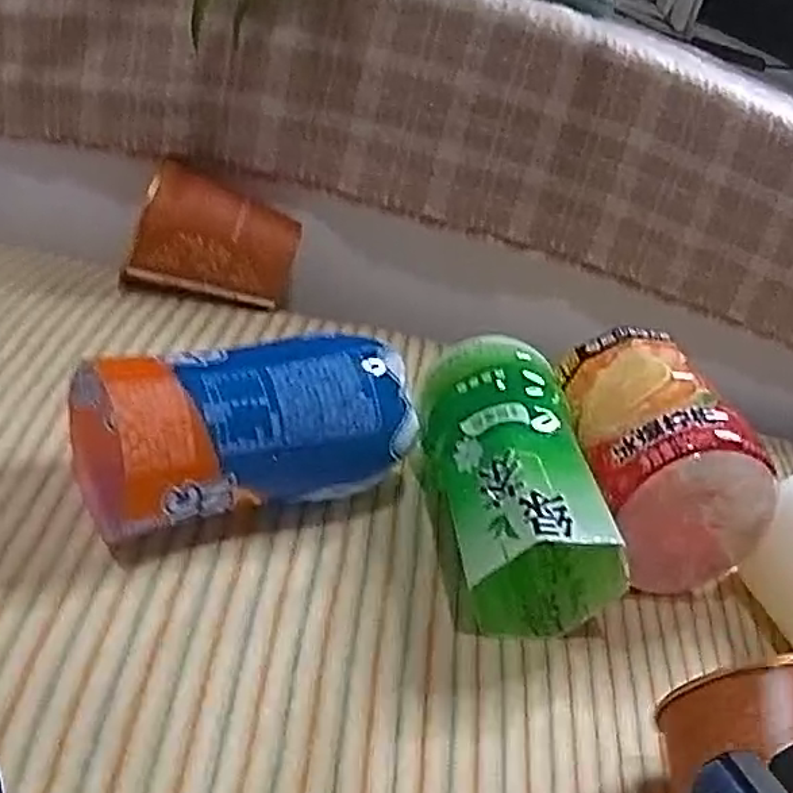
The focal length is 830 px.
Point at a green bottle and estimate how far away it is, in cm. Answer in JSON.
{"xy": [532, 555], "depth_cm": 27.1}
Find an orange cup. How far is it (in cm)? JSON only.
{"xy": [201, 238], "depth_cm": 39.7}
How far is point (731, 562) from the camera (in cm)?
33.4
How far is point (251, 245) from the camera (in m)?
0.41
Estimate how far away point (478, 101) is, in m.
0.38
